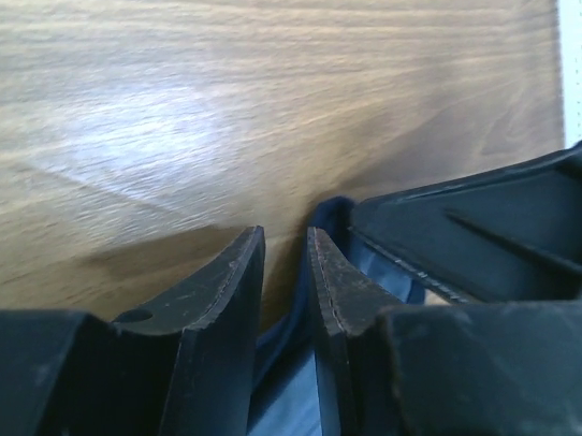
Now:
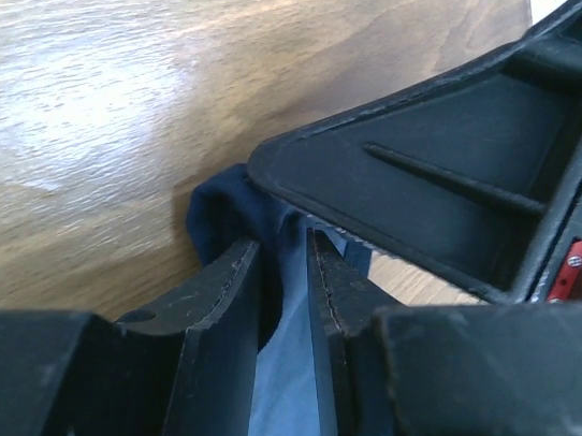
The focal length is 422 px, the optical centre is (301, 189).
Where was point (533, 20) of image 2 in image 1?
[565, 117]
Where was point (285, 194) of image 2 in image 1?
[381, 242]
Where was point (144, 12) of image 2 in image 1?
[290, 106]
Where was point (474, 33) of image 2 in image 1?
[514, 124]
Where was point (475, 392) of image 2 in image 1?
on the gripper
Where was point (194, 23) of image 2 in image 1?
[319, 114]
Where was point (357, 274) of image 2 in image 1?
on the gripper
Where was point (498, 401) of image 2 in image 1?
on the gripper
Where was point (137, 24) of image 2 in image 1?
[285, 114]
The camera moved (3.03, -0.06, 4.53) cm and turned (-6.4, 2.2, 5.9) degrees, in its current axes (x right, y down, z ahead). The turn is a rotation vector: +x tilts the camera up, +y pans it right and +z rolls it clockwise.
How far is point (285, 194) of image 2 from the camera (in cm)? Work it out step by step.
In image 1: (381, 242)
Lens distortion: small
With the camera's turn undone = (381, 242) rotated by (6.4, -2.2, -5.9) degrees = (366, 187)
Disparity in x = 366 − 285 = 81 px
Pixels from centre = 366 − 301 = 65 px
Depth = (focal length × move right − pixels from centre × move ahead) ÷ disparity = (422 × 3.03 − 65 × 4.53) ÷ 81 = (1278.66 − 294.45) ÷ 81 = 984.21 ÷ 81 = 12.2 cm
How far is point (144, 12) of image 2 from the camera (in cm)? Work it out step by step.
In image 1: (290, 106)
Lens distortion: small
With the camera's turn undone = (290, 106) rotated by (6.4, -2.2, -5.9) degrees = (262, 58)
Disparity in x = 262 − 144 = 118 px
Pixels from centre = 262 − 301 = -39 px
Depth = (focal length × move right − pixels from centre × move ahead) ÷ disparity = (422 × 3.03 − (-39) × 4.53) ÷ 118 = (1278.66 − (-176.67)) ÷ 118 = 1455.33 ÷ 118 = 12.3 cm
